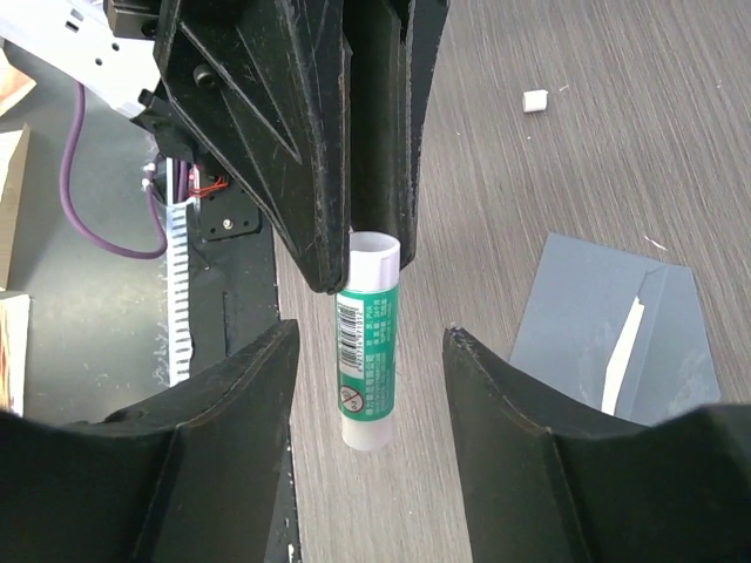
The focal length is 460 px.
The approach depth from the fingertips to the thin white strip is about 14 centimeters.
In the left-right direction, the thin white strip is displaced from the claw by 22 centimeters right.
From the fingertips, the distance to the green-and-white glue stick comes to 1 centimeter.
